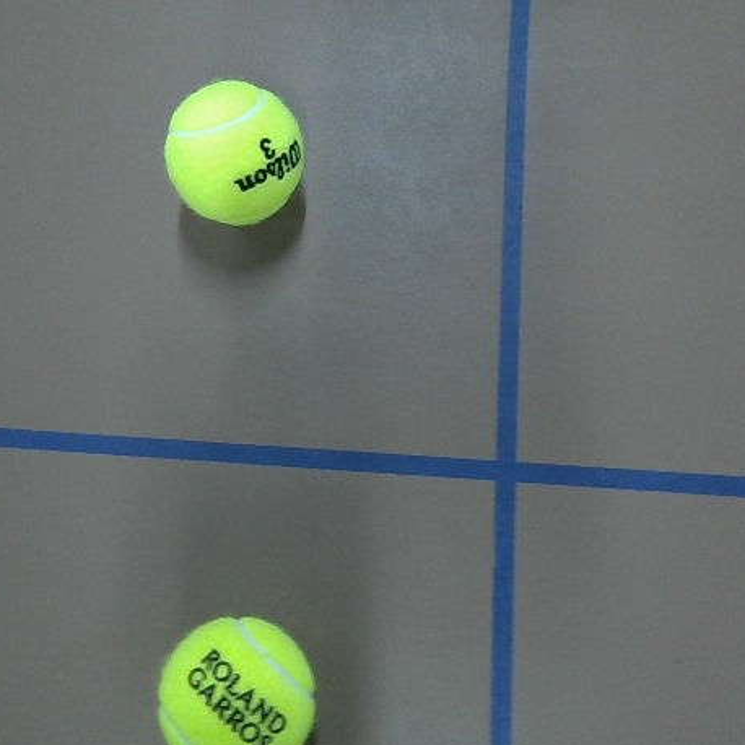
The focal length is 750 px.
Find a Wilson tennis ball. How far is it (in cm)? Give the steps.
Pixel: (235, 153)
Edges: (212, 218), (256, 87)
Size in the image = sqrt((256 - 212)^2 + (218 - 87)^2) = 138 px
Real size: about 6.5 cm
Depth = focal length * real size / size in the image = 750 * 6.5 / 138 = 35.3 cm
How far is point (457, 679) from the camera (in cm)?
36.5
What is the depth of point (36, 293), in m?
0.41
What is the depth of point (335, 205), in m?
0.41
